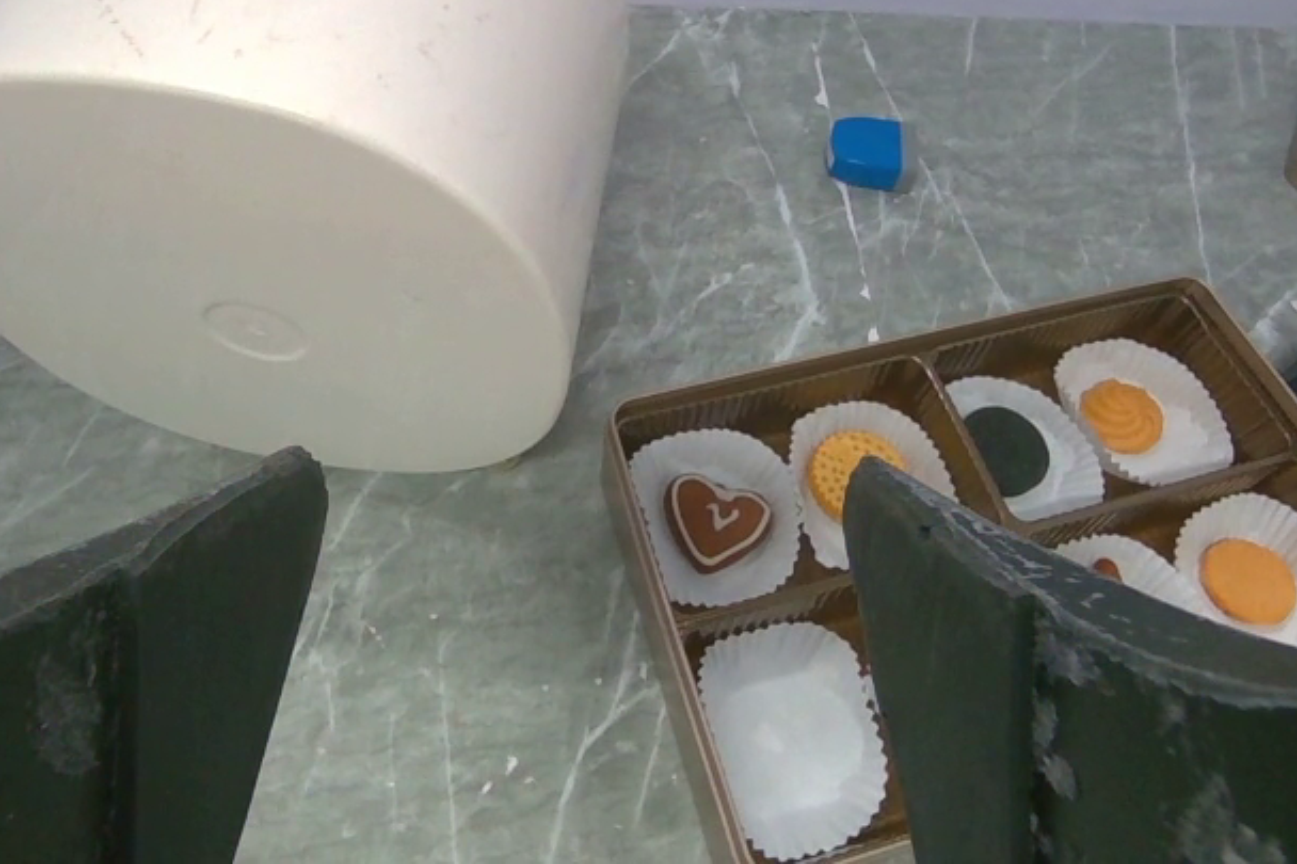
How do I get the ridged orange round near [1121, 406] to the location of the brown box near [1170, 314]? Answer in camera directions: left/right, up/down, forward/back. right 2.7 centimetres, up 4.8 centimetres, forward 0.2 centimetres
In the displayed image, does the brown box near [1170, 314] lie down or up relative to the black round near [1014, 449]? up
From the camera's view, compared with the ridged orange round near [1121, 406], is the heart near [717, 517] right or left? left
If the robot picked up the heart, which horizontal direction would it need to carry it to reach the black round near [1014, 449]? right
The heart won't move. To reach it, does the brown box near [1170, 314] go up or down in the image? down
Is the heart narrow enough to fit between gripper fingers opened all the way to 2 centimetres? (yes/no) no
